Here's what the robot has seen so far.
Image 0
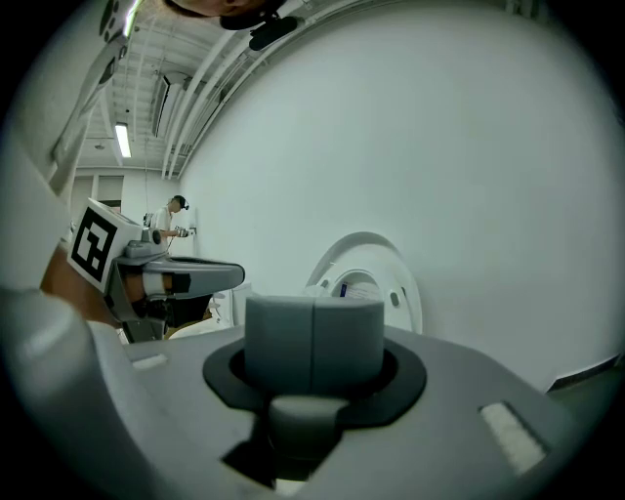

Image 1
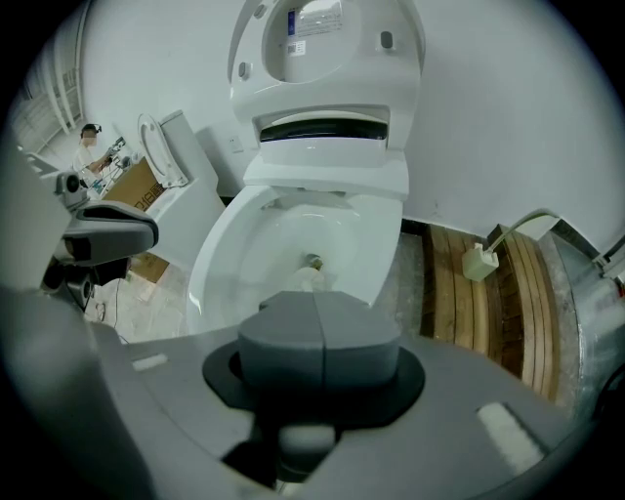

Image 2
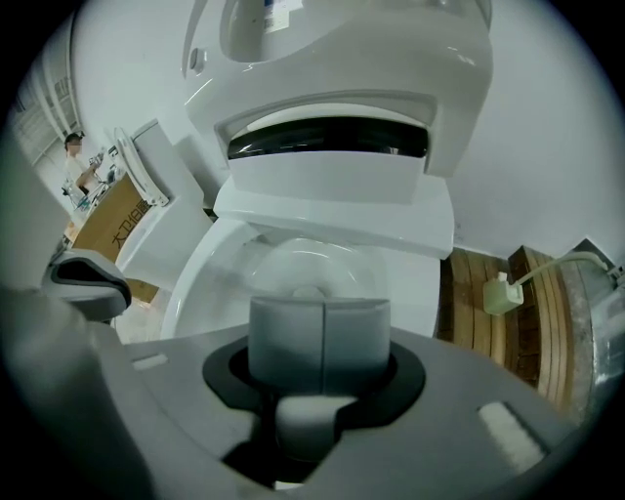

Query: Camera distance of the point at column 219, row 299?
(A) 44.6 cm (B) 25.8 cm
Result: B
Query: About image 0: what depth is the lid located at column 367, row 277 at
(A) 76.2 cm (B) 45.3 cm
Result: B
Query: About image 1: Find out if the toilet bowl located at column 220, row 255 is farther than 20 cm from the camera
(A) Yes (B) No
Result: A
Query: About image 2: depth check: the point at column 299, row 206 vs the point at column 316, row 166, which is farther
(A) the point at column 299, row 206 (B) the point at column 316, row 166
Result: A
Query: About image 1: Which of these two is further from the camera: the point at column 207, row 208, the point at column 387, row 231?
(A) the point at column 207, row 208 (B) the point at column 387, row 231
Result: A
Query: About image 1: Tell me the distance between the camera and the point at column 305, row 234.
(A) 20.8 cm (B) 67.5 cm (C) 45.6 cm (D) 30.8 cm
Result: C
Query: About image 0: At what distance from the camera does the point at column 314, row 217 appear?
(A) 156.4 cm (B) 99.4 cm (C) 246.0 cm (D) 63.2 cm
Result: D
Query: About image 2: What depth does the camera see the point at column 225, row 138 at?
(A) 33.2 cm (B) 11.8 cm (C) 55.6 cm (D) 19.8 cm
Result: D
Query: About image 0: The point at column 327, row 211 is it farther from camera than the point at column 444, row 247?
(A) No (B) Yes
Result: B
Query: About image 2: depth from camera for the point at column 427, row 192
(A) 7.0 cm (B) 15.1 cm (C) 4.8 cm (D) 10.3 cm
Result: B
